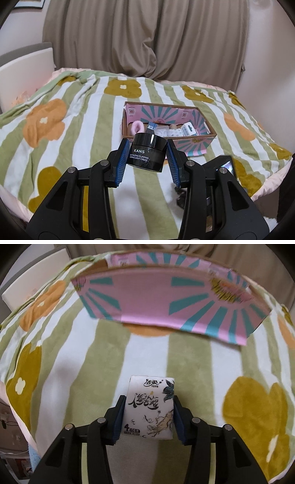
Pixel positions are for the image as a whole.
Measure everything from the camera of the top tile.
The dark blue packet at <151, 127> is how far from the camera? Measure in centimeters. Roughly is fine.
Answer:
~42cm
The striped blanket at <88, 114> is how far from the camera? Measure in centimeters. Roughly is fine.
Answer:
~48cm
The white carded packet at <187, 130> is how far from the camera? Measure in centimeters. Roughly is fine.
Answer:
~40cm
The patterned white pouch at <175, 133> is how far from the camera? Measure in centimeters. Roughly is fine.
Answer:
~41cm
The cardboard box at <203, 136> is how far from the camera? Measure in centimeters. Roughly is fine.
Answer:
~33cm
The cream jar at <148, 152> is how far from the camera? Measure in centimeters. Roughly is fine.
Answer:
~10cm
